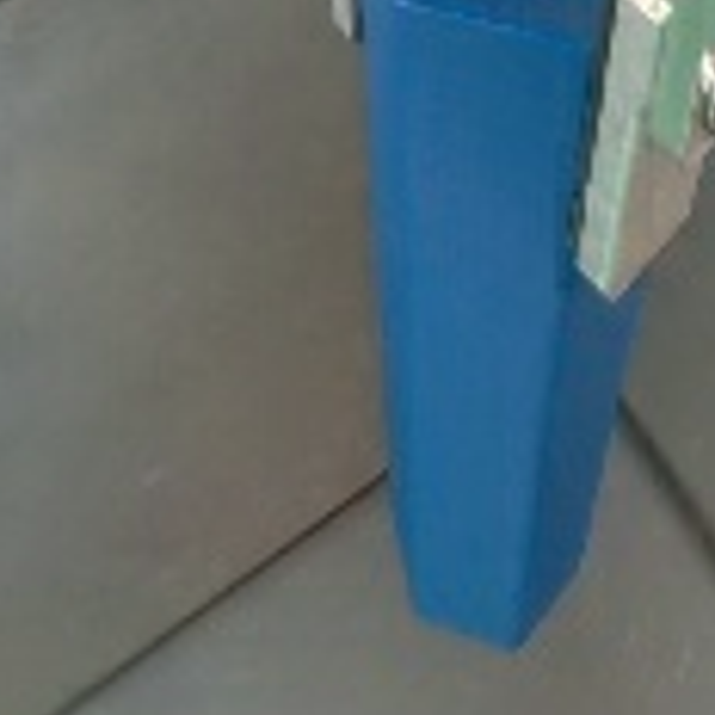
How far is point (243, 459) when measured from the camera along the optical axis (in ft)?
1.42

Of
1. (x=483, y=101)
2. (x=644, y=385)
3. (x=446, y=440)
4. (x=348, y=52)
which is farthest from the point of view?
(x=644, y=385)

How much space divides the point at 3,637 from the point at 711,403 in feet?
1.03

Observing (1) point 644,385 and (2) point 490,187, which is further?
(1) point 644,385

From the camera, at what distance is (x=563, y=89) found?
0.389ft

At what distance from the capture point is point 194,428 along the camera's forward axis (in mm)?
425

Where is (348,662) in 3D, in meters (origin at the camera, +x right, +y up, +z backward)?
(-0.003, -0.099, -0.426)

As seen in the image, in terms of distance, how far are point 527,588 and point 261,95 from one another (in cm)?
25.4

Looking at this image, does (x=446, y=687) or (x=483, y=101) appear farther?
(x=446, y=687)

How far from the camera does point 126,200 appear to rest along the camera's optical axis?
0.40 metres

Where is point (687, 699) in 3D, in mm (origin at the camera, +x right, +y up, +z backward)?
(141, -110, -406)

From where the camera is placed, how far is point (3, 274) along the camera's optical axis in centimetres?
39.3

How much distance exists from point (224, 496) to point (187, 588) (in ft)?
0.11

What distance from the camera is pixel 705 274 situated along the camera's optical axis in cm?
43.4

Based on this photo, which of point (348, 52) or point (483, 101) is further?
point (348, 52)

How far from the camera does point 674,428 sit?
1.451 feet

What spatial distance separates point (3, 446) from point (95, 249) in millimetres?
69

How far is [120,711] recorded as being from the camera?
426mm

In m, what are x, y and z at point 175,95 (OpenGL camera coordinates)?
(-0.075, 0.082, -0.406)

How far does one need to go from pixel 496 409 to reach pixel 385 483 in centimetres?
29.9

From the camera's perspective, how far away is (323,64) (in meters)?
0.42

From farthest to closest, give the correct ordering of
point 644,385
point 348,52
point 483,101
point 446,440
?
1. point 644,385
2. point 348,52
3. point 446,440
4. point 483,101

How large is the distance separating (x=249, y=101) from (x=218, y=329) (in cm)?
7.5
